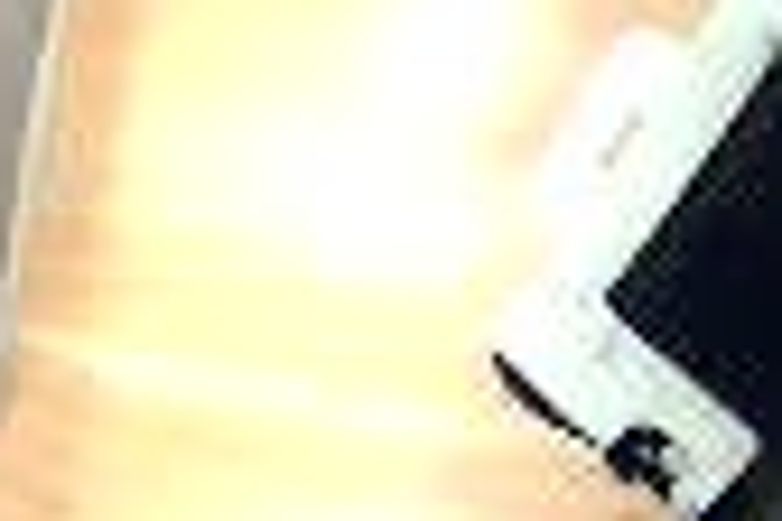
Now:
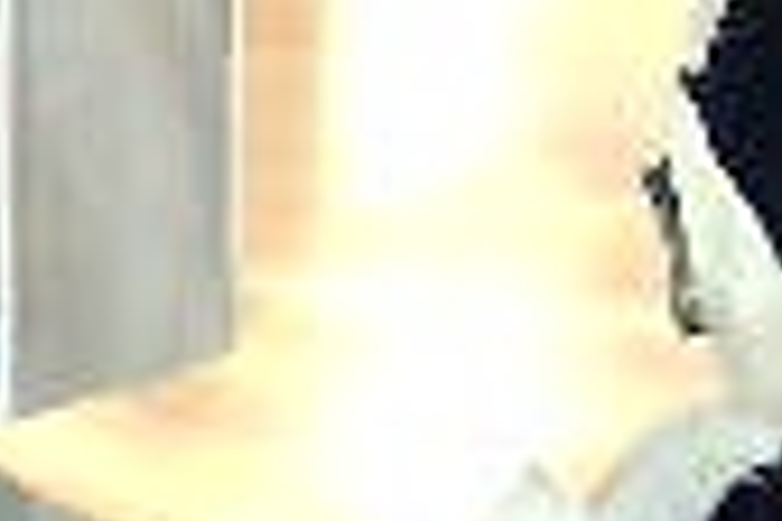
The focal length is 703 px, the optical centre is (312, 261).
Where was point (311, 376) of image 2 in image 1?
[73, 464]
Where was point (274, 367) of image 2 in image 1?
[38, 447]
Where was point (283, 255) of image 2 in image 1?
[70, 309]
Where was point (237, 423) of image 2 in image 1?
out of view
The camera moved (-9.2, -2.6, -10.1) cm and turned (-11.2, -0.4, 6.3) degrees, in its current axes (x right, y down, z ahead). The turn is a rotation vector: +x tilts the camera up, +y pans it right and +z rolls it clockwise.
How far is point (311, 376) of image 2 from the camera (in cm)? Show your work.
Same point in image 1: (73, 464)
Lens distortion: too large to triangulate
Depth ~ 39.9 cm
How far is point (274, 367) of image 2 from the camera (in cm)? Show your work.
Same point in image 1: (38, 447)
Lens distortion: too large to triangulate
Depth ~ 41.3 cm
